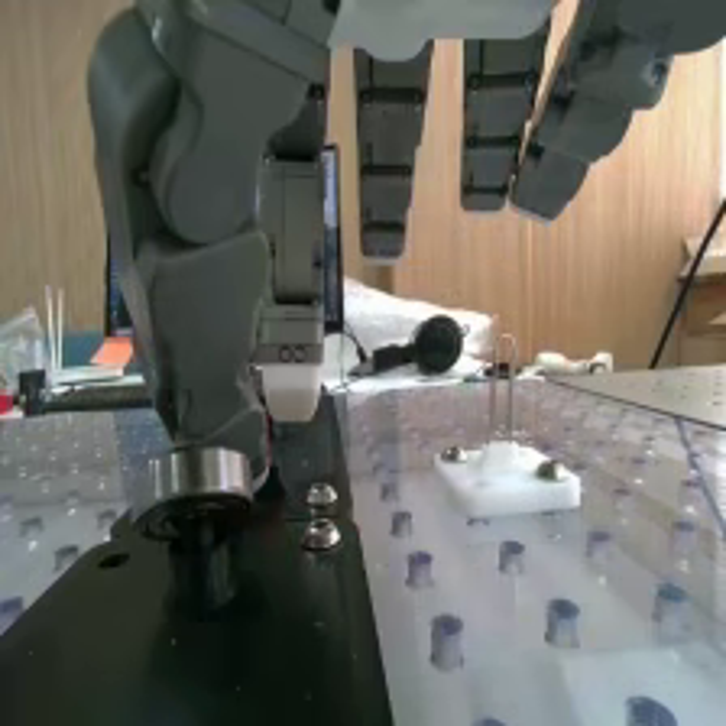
Tell me how far into the scene pixel 552,630 sits, measured from the camera. About 3 in.
Which one is farther, camera-wise: pixel 89,225 or pixel 442,536? Pixel 89,225.
Give a pixel on the black plate, and its distance along the optical axis in inches. 244,649, 3 in
